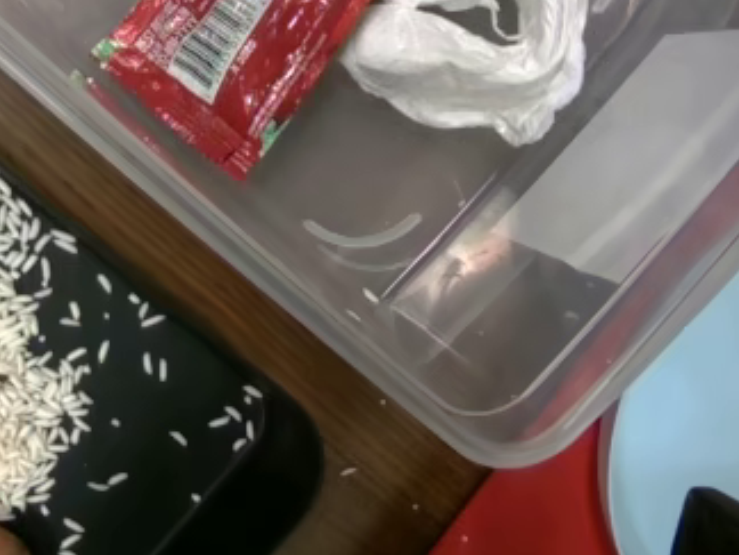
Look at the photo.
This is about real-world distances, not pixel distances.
- direct distance the point at 455,478–the point at 265,439: 7.3 centimeters
- d(the point at 591,355, the point at 587,302): 1.7 centimeters
- lens-to-point at 26,213 distance: 21.2 centimeters
- estimated depth of the point at 587,302: 17.3 centimeters
